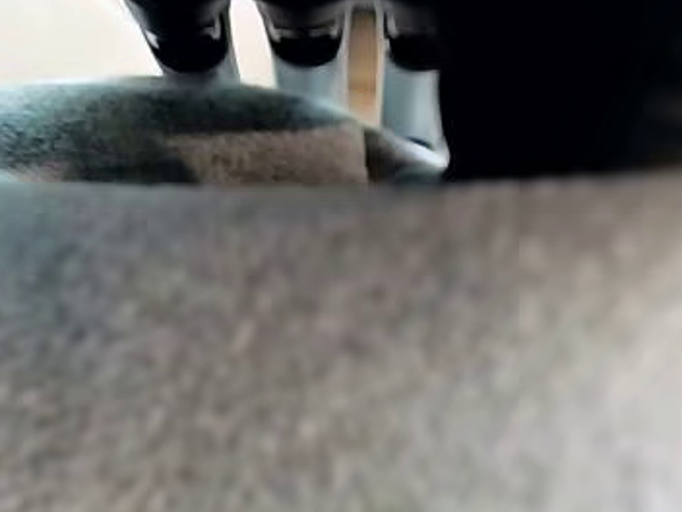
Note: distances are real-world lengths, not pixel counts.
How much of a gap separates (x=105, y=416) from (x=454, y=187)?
0.041 m

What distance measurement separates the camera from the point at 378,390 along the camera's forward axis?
6.3 cm

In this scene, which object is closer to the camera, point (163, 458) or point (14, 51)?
point (163, 458)

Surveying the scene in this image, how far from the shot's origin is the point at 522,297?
0.059 m

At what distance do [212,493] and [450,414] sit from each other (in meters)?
0.025

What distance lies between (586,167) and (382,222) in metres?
0.021

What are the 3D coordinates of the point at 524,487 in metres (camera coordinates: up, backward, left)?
(-0.025, -0.062, -0.020)

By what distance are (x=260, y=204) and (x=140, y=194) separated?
1.3 cm

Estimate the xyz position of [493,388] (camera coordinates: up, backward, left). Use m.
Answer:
(-0.014, -0.062, -0.016)

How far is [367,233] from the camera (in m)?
0.062

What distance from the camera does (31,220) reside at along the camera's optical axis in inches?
2.77

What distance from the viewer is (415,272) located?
0.060 meters

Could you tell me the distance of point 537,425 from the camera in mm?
61

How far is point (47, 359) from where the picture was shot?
0.210ft

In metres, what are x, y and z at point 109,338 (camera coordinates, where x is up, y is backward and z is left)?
(-0.008, -0.064, 0.023)

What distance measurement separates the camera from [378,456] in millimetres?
66

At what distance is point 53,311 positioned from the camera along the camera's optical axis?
0.219ft

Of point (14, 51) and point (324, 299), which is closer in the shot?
point (324, 299)

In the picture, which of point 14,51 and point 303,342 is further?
point 14,51
